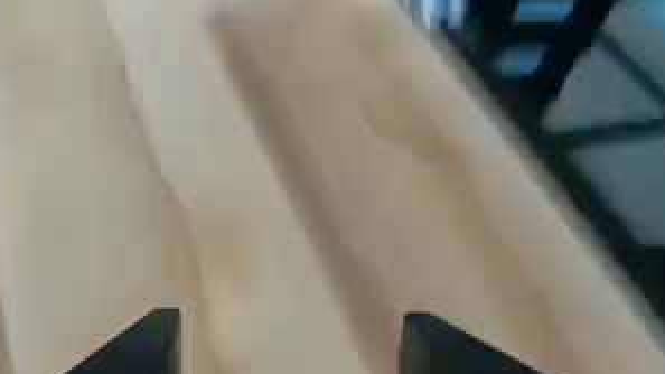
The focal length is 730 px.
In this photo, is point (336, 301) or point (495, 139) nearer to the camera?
point (336, 301)

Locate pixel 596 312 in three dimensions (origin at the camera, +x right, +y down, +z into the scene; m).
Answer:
(0.080, 0.039, 0.232)

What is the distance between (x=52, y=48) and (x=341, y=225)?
120 millimetres

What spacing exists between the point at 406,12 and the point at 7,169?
193 millimetres

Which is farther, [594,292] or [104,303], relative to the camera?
[594,292]

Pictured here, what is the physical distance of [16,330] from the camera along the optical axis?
0.557 ft

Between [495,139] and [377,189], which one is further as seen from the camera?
[495,139]

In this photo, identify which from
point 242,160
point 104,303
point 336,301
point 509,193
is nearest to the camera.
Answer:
point 104,303

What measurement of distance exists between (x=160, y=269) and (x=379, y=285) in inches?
2.53

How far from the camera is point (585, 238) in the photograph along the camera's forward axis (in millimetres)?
256

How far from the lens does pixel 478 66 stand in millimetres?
314

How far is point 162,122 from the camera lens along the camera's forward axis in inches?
9.34

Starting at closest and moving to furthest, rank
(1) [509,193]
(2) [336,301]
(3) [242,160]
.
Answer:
(2) [336,301], (3) [242,160], (1) [509,193]

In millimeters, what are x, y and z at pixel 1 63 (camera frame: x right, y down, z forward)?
(-112, -42, 235)

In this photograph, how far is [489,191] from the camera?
259mm

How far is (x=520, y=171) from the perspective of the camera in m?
0.271

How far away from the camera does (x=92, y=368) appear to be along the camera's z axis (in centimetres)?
7.9

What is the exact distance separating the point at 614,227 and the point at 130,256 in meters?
0.167

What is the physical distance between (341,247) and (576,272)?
0.079 metres

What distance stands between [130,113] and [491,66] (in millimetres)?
157

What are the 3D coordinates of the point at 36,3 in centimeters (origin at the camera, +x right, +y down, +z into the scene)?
(-11.1, -6.9, 26.3)

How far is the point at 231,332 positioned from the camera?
7.42 inches

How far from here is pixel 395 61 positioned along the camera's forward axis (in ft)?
0.988
